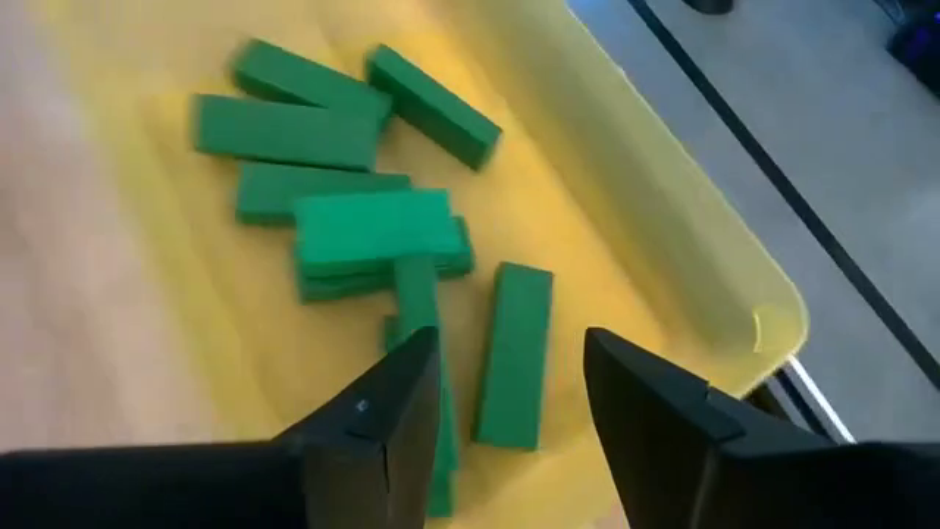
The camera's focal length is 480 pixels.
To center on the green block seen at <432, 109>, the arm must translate left.
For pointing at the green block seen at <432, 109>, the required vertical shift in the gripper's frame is up.
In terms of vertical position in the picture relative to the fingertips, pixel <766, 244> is further up.
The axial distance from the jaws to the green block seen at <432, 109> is 141 mm.
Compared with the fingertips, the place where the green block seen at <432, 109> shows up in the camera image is higher.
